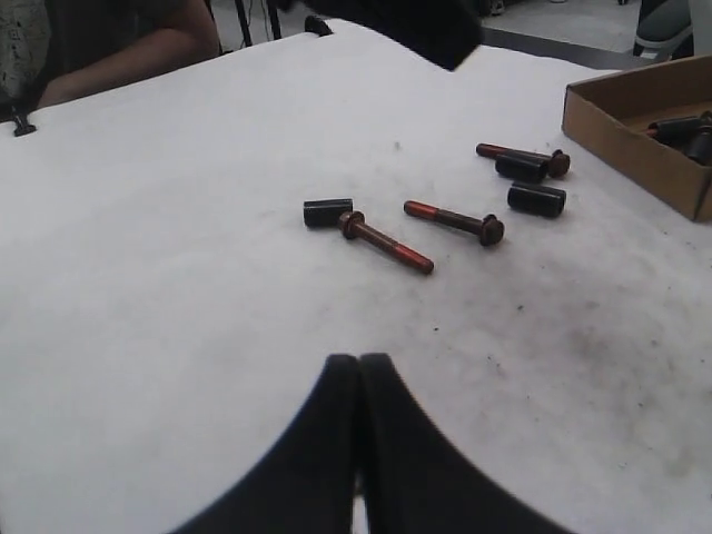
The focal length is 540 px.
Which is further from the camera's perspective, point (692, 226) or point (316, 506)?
point (692, 226)

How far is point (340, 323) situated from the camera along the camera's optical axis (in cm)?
30.8

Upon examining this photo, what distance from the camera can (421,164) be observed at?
44.9cm

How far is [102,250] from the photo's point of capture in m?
0.390

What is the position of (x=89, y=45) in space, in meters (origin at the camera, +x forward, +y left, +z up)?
(0.716, 0.348, 0.258)

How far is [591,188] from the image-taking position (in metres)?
0.394

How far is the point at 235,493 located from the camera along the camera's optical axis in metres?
0.068

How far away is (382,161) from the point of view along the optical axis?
18.05 inches

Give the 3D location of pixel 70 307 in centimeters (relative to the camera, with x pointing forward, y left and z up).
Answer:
(34.2, 17.8, -4.0)

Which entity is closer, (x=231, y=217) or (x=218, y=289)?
(x=218, y=289)

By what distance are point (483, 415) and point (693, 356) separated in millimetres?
109

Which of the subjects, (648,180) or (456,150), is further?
(456,150)

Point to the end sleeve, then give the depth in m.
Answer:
(328,213), 0.379 m

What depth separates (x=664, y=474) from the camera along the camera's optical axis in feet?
0.725

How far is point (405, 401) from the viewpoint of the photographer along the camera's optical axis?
94 mm

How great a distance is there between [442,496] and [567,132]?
1.449ft

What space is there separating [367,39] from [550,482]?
65.3cm

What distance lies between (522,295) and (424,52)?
0.487 feet
